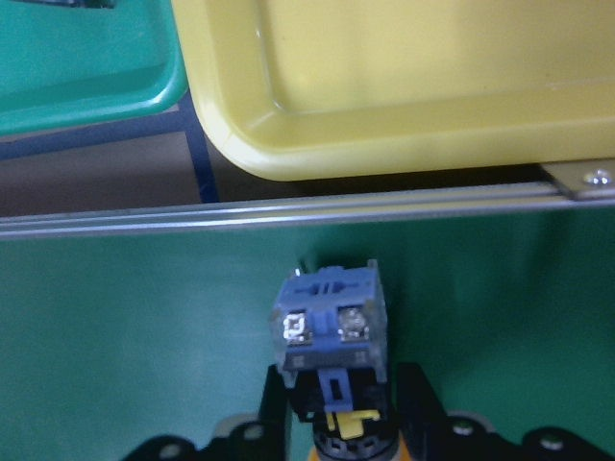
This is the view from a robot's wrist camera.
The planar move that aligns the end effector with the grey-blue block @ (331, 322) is 0.6 cm to the left and 3.7 cm up.
